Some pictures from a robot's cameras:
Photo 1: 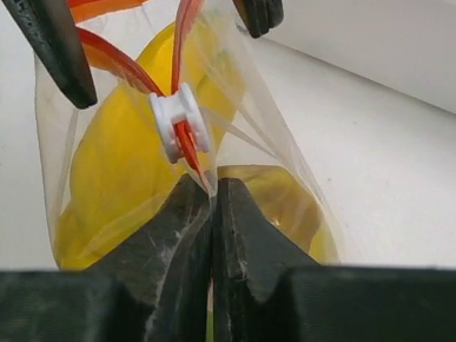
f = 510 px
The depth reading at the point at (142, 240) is 9.8 centimeters.
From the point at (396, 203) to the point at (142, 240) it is 35.7 centimeters.
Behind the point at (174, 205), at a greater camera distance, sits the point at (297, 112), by 34.7 centimeters.
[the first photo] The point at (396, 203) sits 42.0 centimeters from the camera.
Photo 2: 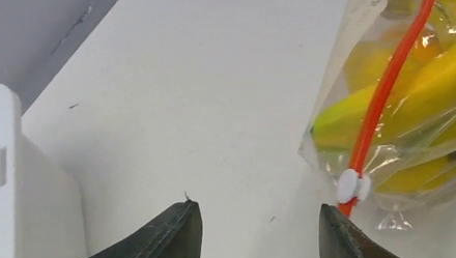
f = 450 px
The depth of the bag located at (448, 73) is 23.2 centimeters.
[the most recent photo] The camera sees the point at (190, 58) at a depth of 57.2 centimeters.
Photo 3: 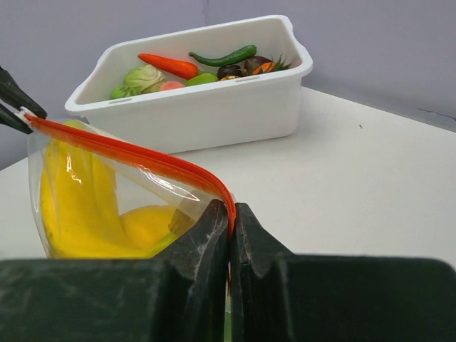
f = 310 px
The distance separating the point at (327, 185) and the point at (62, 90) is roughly 63.9 centimeters.
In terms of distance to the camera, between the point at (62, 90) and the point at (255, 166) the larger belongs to the point at (62, 90).
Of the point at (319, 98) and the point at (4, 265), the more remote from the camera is the point at (319, 98).
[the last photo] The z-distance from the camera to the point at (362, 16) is 58.7 centimeters.
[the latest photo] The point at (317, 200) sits 46.2 centimeters from the camera.
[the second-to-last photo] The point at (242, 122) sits 48.9 centimeters from the camera.
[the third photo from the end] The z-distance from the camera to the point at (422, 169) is 44.0 centimeters.
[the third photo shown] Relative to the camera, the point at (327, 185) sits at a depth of 48.1 centimeters.
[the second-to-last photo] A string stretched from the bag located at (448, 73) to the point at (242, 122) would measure 27.7 centimeters.
